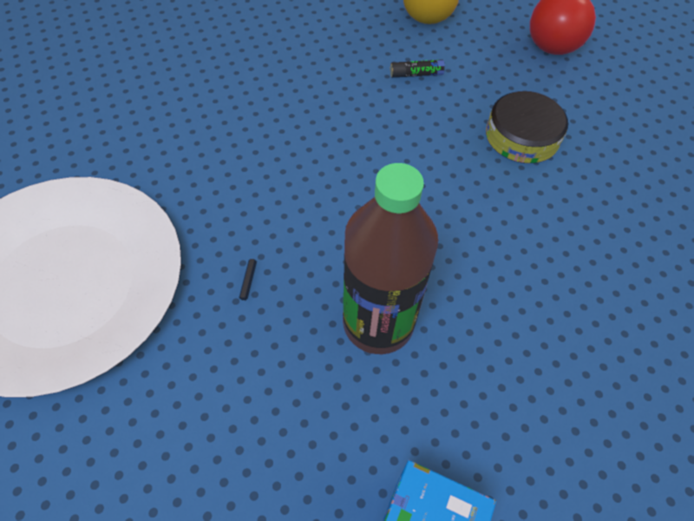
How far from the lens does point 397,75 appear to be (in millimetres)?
690

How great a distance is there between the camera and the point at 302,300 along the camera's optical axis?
0.538 m

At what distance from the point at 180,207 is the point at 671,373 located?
50.0 centimetres

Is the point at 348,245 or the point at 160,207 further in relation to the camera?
the point at 160,207

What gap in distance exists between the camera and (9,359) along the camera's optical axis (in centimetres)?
49.2

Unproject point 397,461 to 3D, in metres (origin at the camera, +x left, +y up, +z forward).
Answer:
(-0.042, -0.165, 0.463)

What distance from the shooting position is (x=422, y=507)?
0.375m

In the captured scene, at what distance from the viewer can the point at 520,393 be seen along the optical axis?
0.494m

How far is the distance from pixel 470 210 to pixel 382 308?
21.5cm

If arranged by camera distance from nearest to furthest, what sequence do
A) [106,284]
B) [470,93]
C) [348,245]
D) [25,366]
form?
1. [348,245]
2. [25,366]
3. [106,284]
4. [470,93]

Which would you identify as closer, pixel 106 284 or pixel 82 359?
pixel 82 359

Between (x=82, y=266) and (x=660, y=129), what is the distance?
0.655 m

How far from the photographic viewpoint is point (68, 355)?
0.496 metres

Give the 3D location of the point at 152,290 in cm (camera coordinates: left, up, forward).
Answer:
(18.2, -2.8, 52.6)

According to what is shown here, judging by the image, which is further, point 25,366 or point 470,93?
point 470,93

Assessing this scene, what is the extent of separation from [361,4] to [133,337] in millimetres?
545

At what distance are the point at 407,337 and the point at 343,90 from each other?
13.28 inches

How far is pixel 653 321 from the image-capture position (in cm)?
53.2

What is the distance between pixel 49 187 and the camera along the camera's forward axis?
58.0 centimetres

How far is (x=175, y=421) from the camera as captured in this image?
1.564 ft

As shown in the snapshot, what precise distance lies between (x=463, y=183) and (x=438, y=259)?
103mm

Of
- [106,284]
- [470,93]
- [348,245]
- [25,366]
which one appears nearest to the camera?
[348,245]

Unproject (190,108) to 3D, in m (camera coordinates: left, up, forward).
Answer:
(0.186, 0.180, 0.668)
